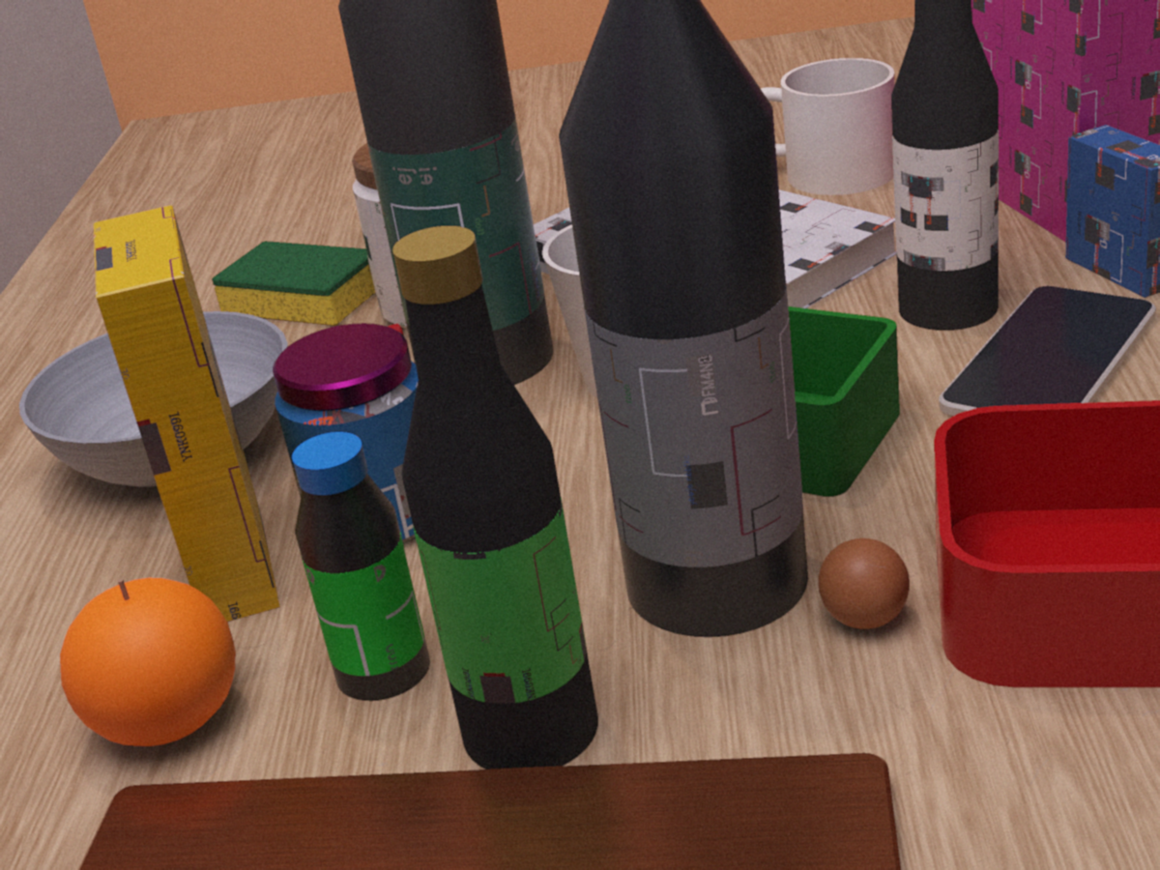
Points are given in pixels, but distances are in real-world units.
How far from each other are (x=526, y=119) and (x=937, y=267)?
0.55 meters

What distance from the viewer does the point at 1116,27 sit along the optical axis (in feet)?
3.08

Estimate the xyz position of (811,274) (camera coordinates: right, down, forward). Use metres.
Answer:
(0.146, -0.102, 0.981)

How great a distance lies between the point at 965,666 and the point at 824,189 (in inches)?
21.46

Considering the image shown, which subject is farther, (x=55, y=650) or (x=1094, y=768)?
(x=55, y=650)

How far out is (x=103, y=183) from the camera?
137.8 cm

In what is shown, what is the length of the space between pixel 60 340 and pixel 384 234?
0.885 ft

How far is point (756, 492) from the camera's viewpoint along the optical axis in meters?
0.68

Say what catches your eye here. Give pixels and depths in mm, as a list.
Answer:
- bottle (489, 524): 588 mm
- phone (1051, 351): 881 mm

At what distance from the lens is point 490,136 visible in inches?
34.55

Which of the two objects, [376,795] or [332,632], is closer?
[376,795]

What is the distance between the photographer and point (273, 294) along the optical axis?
106.6cm

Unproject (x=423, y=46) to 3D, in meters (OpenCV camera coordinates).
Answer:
(-0.084, -0.209, 0.839)

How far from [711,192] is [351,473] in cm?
19.3

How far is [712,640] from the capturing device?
713 mm

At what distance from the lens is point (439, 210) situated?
887mm

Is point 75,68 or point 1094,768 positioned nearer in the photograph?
point 1094,768

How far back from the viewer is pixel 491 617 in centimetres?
61.0
